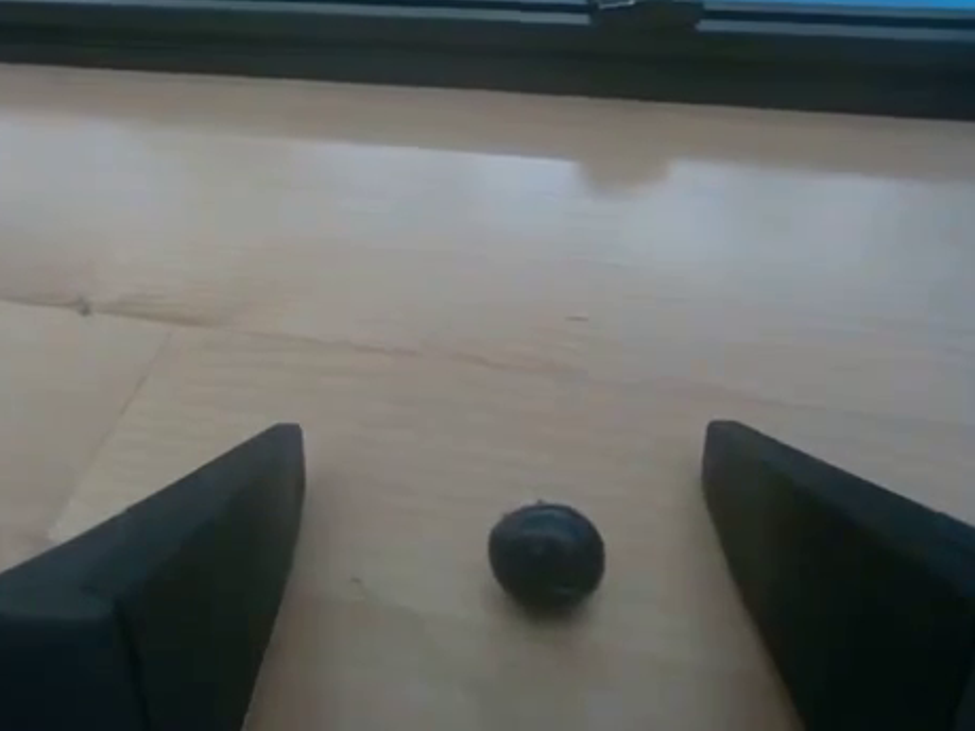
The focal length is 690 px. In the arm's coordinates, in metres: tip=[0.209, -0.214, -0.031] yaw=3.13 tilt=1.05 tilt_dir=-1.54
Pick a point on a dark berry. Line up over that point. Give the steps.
Dark berry: pixel (546, 553)
Where the gripper would land: (517, 475)
Offset right in the picture ~ 0.003 m
Offset up in the picture ~ -0.017 m
Picture right, in the arm's axes = (cos(yaw), sin(yaw)) = (cos(3.13), sin(3.13)) = (-1.000, 0.012)
Picture up, in the arm's axes = (-sin(yaw), cos(yaw)) = (-0.012, -1.000)
Move = offset right * picture right + offset up * picture up = 0.003 * (-1.000, 0.012) + (-0.017) * (-0.012, -1.000) = (-0.003, 0.017) m
Target = tip + move = (0.209, -0.214) + (-0.003, 0.017) = (0.206, -0.197) m
Distance to move = sqrt((-0.003)**2 + 0.017**2) = 0.017 m
Lined up already (within 0.02 m)? 0.017 < 0.02, so yes
